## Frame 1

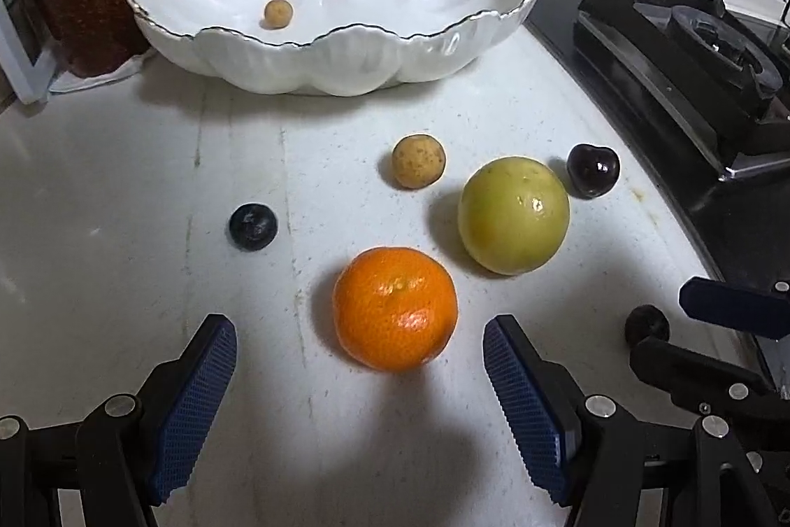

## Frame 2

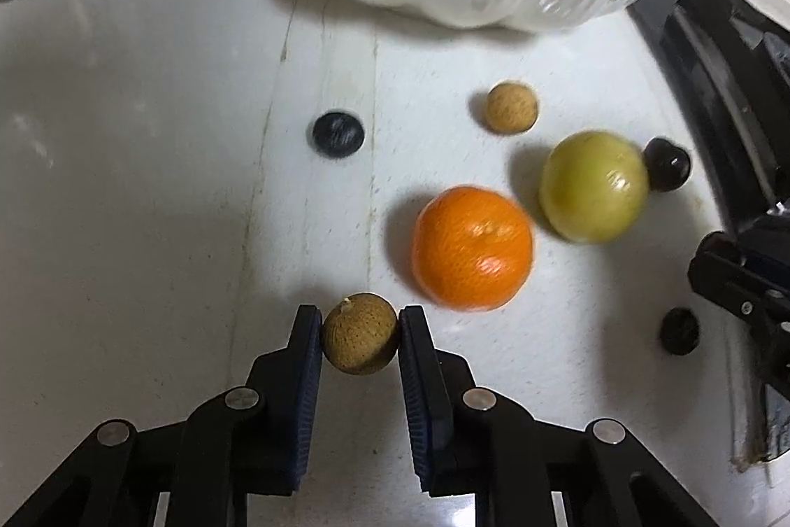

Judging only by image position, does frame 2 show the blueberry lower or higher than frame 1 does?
Higher.

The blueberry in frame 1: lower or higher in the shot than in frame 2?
Lower.

